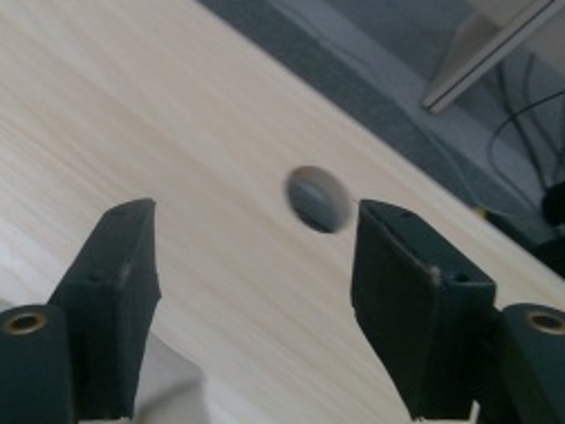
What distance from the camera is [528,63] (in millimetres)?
2052

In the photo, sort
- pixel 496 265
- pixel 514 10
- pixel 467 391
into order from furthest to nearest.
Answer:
pixel 514 10 > pixel 496 265 > pixel 467 391

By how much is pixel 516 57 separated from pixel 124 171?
2.14 meters

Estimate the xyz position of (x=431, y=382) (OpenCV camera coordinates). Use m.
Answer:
(0.022, 0.026, 0.078)

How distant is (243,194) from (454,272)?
22.6 cm

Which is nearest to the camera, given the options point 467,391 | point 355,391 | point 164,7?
point 467,391

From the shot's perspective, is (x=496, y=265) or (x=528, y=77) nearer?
(x=496, y=265)

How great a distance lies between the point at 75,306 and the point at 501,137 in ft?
6.28

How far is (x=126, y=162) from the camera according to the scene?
0.27 meters

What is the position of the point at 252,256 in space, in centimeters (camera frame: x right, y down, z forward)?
(-1.8, 2.5, 27.8)

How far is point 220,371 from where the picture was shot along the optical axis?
9.43 inches

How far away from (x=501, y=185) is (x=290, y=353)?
5.138ft

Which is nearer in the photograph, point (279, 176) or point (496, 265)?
point (279, 176)

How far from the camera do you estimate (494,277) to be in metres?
0.37

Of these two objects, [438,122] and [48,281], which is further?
[438,122]

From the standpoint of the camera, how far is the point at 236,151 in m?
0.31

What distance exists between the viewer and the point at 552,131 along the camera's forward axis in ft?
6.22

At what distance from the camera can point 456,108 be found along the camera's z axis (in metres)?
1.76

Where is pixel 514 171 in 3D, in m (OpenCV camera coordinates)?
(0.757, -0.135, 1.733)

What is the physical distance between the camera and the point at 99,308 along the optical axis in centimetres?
6.7

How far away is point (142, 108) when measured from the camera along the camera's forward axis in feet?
0.95

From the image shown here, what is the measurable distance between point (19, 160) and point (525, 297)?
34.7cm
